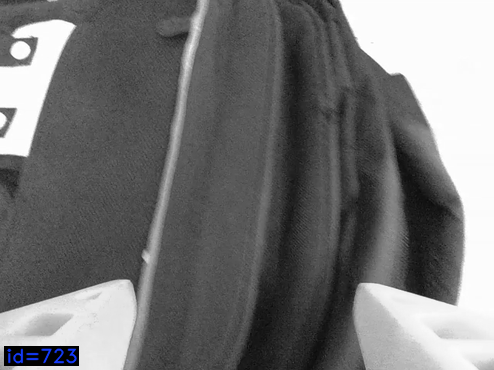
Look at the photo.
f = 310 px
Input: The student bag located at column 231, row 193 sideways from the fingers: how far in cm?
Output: 0.6 cm to the left
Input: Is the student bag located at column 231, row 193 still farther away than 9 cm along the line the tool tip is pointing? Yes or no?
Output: no
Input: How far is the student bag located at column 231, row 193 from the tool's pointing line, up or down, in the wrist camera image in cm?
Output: 1.0 cm up
